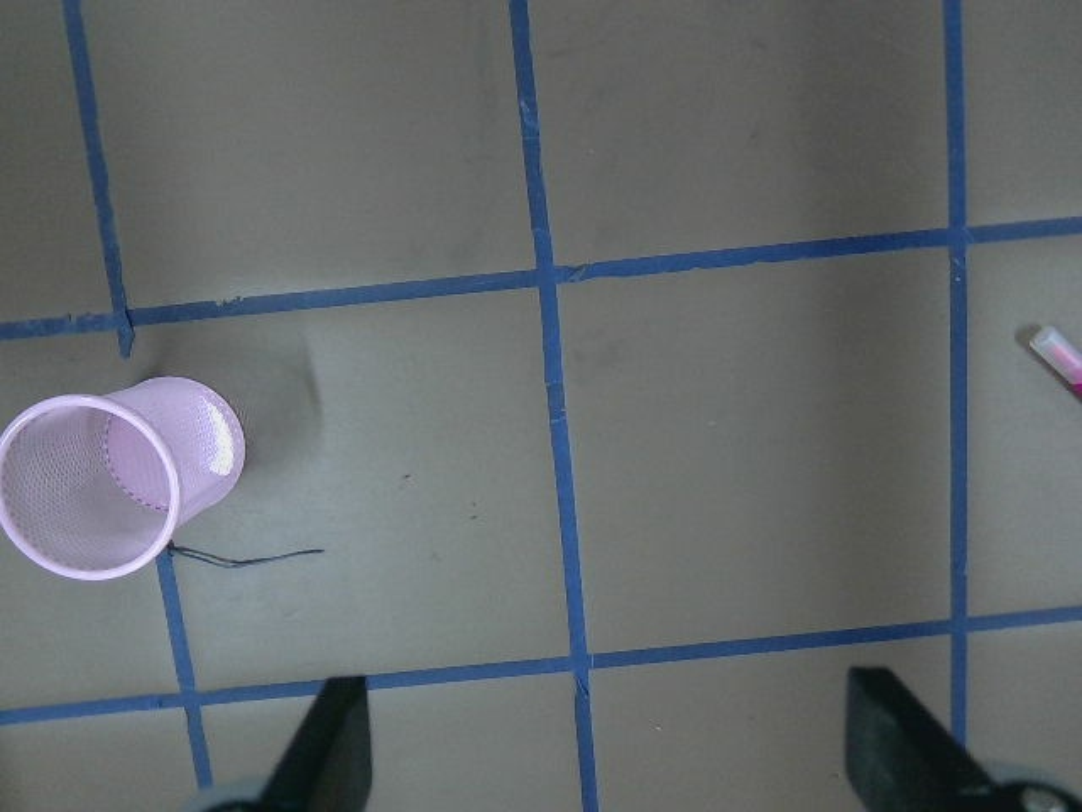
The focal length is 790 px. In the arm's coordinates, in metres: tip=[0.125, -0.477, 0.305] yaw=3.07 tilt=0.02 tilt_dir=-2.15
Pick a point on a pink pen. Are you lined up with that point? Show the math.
Pink pen: at (1050, 345)
Spot straight below the gripper: (562, 451)
Offset right in the picture ≈ 0.287 m
Offset up in the picture ≈ 0.058 m
Picture right, in the arm's axes = (cos(yaw), sin(yaw)) = (cos(3.07), sin(3.07)) = (-0.997, 0.072)
Picture up, in the arm's axes = (-sin(yaw), cos(yaw)) = (-0.072, -0.997)
Move = offset right * picture right + offset up * picture up = 0.287 * (-0.997, 0.072) + 0.058 * (-0.072, -0.997) = (-0.290, -0.037) m
Goal = tip + move = (0.125, -0.477) + (-0.290, -0.037) = (-0.165, -0.514) m
Distance to move = sqrt((-0.290)^2 + (-0.037)^2) = 0.292 m
Lined up (within 0.02 m)? 0.292 >= 0.02, so no
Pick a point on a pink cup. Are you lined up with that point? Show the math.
Pink cup: at (103, 474)
Spot straight below the gripper: (562, 451)
Offset right in the picture ≈ -0.260 m
Offset up in the picture ≈ -0.004 m
Picture right, in the arm's axes = (cos(yaw), sin(yaw)) = (cos(3.07), sin(3.07)) = (-0.997, 0.072)
Picture up, in the arm's axes = (-sin(yaw), cos(yaw)) = (-0.072, -0.997)
Move = offset right * picture right + offset up * picture up = -0.260 * (-0.997, 0.072) + (-0.004) * (-0.072, -0.997) = (0.260, -0.015) m
Goal = tip + move = (0.125, -0.477) + (0.260, -0.015) = (0.385, -0.492) m
Distance to move = sqrt(0.260^2 + (-0.015)^2) = 0.260 m
Lined up (within 0.02 m)? 0.260 >= 0.02, so no
